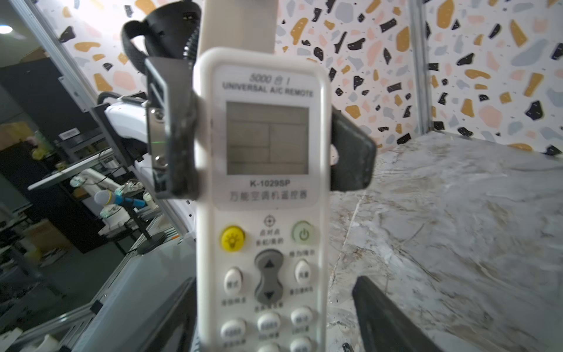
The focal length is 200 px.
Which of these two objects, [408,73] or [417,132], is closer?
[408,73]

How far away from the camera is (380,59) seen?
0.674m

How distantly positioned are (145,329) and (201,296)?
1.8 cm

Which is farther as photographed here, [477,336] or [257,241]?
[477,336]

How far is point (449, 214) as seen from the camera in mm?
410

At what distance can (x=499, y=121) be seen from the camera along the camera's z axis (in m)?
0.530

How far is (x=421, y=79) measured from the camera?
685 millimetres

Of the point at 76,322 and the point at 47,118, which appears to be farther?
the point at 47,118

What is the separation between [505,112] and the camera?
510 millimetres

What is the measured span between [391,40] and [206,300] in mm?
846

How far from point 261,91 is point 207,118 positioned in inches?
0.79

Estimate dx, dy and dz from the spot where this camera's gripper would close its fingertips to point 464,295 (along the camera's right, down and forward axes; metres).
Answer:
(0.278, 0.117, 0.197)

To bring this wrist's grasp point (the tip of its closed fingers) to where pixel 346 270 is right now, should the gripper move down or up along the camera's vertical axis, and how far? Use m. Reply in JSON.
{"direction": "down", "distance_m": 0.130}

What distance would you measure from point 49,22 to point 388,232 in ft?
3.309

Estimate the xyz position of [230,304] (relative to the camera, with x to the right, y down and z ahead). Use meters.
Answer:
(-0.016, 0.043, 0.070)

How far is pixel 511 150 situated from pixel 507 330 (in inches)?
17.68

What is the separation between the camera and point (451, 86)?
617 mm

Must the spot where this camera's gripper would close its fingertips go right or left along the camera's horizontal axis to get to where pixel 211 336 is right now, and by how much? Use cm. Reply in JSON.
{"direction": "left", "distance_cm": 2.1}

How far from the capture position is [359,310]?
0.088 meters

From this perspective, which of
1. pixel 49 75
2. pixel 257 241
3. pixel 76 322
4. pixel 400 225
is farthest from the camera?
pixel 49 75

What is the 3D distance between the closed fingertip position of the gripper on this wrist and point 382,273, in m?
0.355

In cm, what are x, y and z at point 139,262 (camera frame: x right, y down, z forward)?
(-51.4, 31.0, 73.9)

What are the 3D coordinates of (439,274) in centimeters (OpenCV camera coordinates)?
(26.9, 15.6, 32.8)

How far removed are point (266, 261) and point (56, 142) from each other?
3.257 ft

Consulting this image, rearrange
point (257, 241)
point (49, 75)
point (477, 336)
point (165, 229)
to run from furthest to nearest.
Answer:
point (165, 229) > point (49, 75) > point (477, 336) > point (257, 241)

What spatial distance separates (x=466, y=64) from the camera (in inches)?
21.78

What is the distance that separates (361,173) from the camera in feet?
0.238
